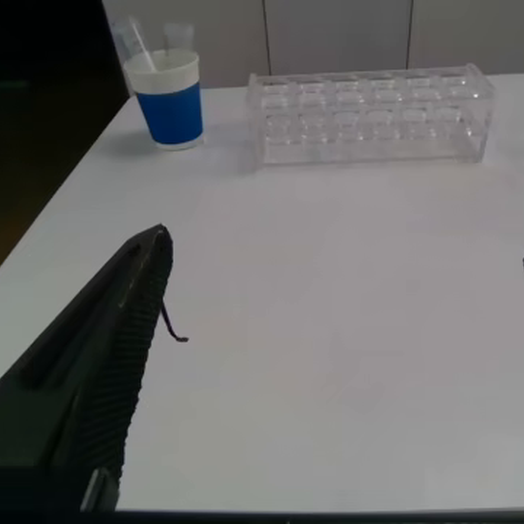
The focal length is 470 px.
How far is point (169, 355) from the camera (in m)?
0.315
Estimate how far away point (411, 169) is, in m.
0.478
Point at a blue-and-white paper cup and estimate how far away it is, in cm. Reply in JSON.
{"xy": [165, 88], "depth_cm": 48.3}
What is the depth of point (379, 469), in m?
0.250
